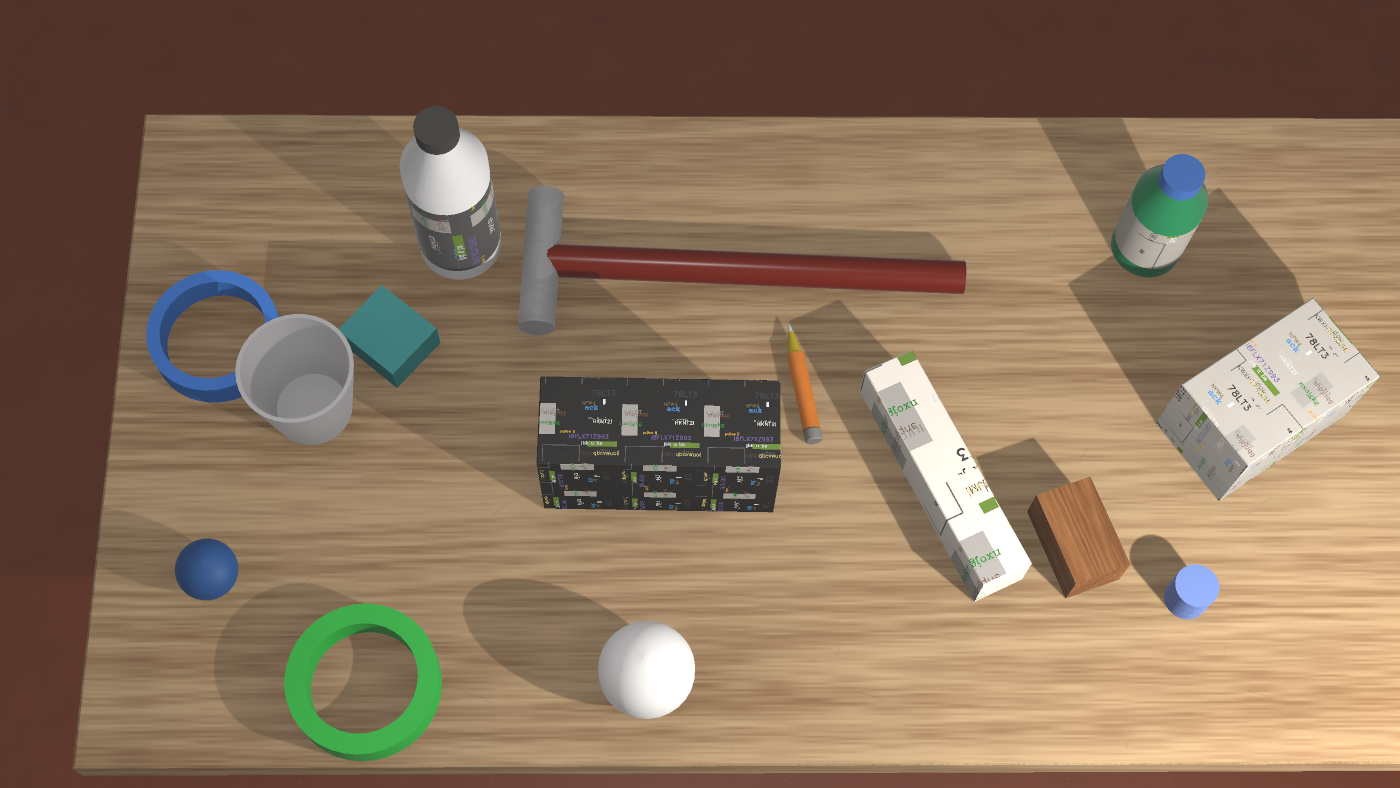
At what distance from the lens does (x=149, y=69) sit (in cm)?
223.1

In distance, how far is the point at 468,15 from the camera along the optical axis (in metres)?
2.27

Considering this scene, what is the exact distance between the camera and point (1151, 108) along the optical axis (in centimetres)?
223.7

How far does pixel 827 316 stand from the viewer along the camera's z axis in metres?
1.46

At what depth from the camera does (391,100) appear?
7.291ft

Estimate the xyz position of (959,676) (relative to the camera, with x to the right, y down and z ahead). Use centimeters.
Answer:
(18.0, 19.6, 135.7)

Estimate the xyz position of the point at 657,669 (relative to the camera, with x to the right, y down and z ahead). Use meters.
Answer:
(-0.028, 0.182, 1.289)

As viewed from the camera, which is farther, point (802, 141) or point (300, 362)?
point (802, 141)

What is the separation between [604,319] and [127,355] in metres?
0.35

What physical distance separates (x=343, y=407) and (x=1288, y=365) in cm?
66.0

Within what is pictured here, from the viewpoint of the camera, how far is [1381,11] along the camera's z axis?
229.1 cm

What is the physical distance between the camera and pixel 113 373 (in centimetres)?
209.3

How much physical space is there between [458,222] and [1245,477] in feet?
1.92

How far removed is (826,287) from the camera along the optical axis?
1.45 meters

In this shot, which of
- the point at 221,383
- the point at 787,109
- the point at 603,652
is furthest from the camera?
the point at 787,109

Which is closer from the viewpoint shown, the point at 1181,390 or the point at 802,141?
the point at 1181,390

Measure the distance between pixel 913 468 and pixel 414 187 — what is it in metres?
0.40
